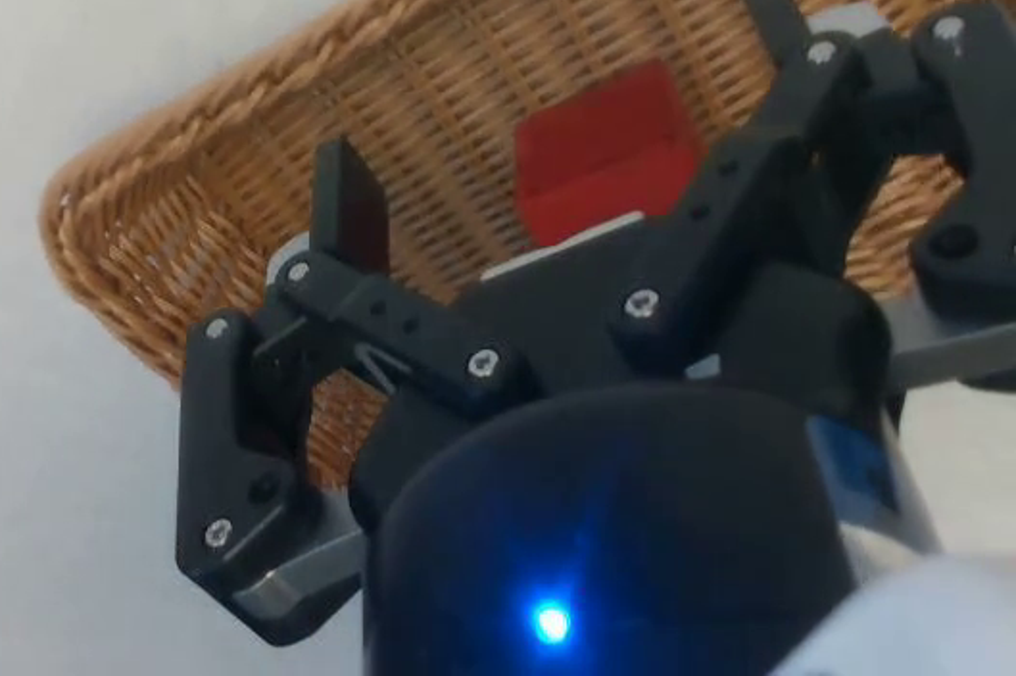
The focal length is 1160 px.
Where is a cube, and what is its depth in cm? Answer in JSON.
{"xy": [604, 146], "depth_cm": 32.3}
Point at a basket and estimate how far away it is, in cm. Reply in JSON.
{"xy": [250, 158], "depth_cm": 39.4}
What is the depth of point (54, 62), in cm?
39.9
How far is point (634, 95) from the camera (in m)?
0.340
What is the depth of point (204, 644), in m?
0.573
